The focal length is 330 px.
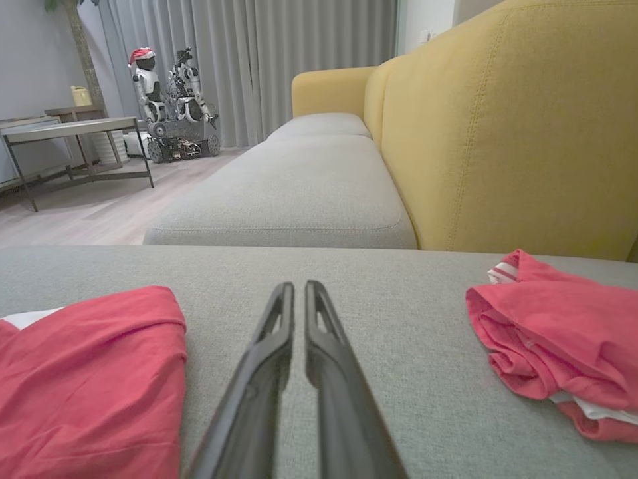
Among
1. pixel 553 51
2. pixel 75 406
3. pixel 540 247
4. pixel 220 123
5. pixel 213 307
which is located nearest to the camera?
pixel 75 406

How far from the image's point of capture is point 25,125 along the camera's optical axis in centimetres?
215.0

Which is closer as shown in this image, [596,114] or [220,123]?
[596,114]

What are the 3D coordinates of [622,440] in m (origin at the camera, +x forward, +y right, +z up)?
(0.178, 0.170, -0.112)

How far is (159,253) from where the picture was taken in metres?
0.449

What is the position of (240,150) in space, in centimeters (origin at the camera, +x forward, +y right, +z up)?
(364.2, -85.9, 97.2)

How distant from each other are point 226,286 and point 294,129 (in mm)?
1669

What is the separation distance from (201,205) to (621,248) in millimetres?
745

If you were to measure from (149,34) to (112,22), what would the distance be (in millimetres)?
390

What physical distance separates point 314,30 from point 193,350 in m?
3.757

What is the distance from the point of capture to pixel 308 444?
18.2cm

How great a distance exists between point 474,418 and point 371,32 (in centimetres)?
379.5

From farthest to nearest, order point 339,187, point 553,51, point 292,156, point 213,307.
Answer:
1. point 292,156
2. point 339,187
3. point 553,51
4. point 213,307

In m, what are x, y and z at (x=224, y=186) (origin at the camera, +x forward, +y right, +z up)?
(0.781, -0.226, 0.126)

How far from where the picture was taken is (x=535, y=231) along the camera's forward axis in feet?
1.716

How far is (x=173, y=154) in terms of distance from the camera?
126.63 inches

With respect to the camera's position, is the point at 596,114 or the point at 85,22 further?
the point at 85,22

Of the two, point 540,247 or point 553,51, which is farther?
point 540,247

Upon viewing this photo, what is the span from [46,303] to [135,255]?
13.3cm

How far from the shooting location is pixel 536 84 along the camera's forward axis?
1.468 ft

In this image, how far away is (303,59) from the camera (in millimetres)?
3460

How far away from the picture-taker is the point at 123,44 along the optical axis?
340.3cm

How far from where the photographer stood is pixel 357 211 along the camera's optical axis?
0.652 m
